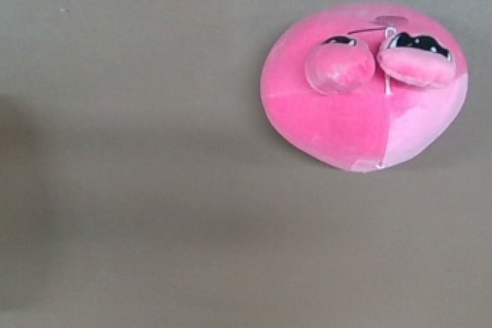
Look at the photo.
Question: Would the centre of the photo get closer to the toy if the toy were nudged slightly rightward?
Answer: no

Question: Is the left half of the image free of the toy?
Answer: yes

